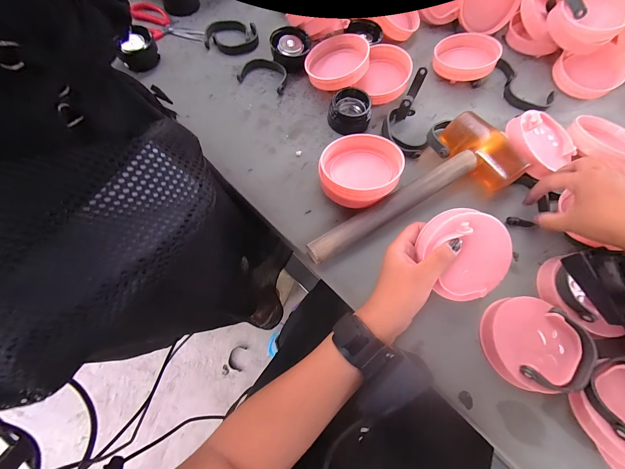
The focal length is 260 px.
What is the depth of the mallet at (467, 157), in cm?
33.0
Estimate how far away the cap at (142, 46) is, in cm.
38.8
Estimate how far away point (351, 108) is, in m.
0.354
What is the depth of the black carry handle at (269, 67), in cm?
40.9
